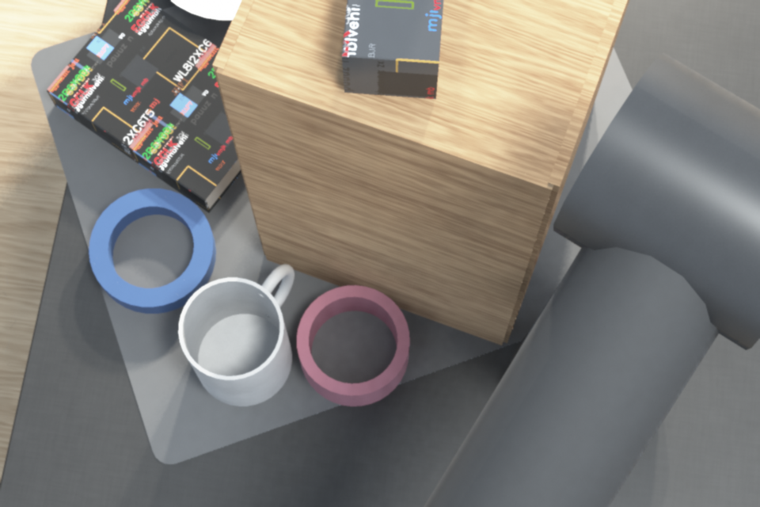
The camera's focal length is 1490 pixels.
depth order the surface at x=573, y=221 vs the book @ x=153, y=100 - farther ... the book @ x=153, y=100
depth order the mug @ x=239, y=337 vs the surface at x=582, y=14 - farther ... the mug @ x=239, y=337
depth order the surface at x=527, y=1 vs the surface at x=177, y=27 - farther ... the surface at x=177, y=27
